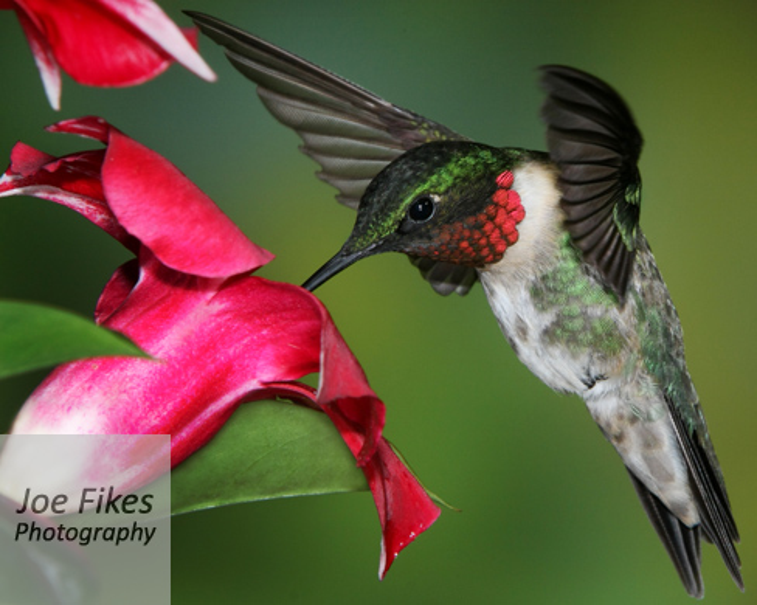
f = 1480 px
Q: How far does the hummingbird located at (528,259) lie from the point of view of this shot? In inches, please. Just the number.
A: 7.0
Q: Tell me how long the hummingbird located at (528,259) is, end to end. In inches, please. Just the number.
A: 3.7
